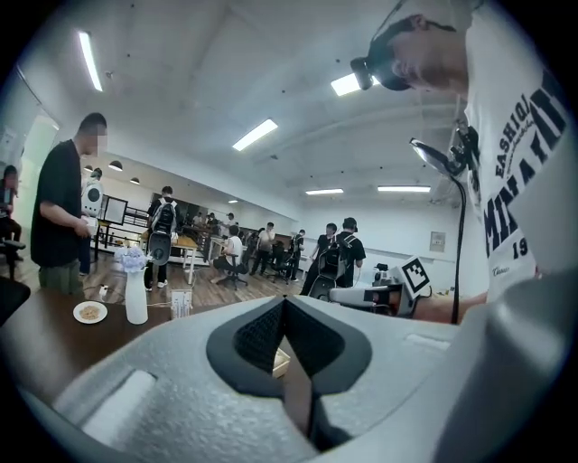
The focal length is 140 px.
What's the distance to the spot at pixel (293, 129) from the camera position? (in cm) Answer in JSON.
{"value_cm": 257}
how far away is the spot at pixel (224, 267) from the spot at pixel (310, 174)
(in cm) Answer in JSON.
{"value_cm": 347}
Checking: how far is the spot at pixel (310, 174) from my camera right now? (in cm) Answer in JSON.
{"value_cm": 398}
Looking at this photo, is the spot at pixel (250, 275) or the spot at pixel (224, 267) farther from where the picture was taken? Answer in JSON.
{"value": "spot at pixel (250, 275)"}
the spot at pixel (206, 151) vs the spot at pixel (163, 280), which is further away
Answer in JSON.
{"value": "spot at pixel (206, 151)"}
At what distance from the camera does the spot at pixel (193, 288) appear? (in cm) Answer in JSON.
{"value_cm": 202}
From the spot at pixel (293, 129), how far is the spot at pixel (193, 288)? (in cm) Answer in JSON.
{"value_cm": 371}
